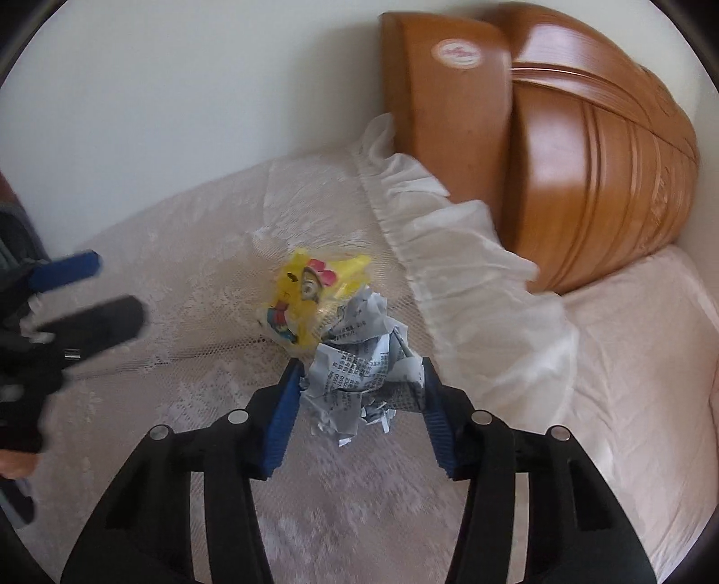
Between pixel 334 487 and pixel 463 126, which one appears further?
pixel 463 126

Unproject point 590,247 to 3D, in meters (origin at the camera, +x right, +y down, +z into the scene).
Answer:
(0.453, -0.094, 0.396)

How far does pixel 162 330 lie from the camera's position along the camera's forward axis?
18.5cm

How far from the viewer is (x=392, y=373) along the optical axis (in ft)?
0.312

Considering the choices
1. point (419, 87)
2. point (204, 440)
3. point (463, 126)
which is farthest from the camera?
point (463, 126)

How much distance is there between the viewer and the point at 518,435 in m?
0.067

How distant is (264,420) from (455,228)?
18.9 centimetres

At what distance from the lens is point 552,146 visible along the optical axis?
10.25 inches

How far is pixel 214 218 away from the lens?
275 mm

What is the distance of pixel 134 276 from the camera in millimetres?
232

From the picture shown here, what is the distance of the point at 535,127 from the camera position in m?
0.247

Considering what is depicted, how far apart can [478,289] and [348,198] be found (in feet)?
0.516

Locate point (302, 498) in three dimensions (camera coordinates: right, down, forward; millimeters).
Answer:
(-30, 108, 117)

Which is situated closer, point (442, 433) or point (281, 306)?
point (442, 433)

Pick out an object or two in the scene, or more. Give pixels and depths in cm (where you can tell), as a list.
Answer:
- wooden headboard [562, 148]: 26.3 cm
- crumpled newspaper ball [362, 364]: 9.5 cm
- pink bed [638, 360]
- yellow cartoon wrapper [310, 292]: 15.2 cm

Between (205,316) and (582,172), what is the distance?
1.667 feet

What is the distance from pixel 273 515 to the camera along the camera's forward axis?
11.0 centimetres

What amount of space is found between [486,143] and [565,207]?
0.556 ft
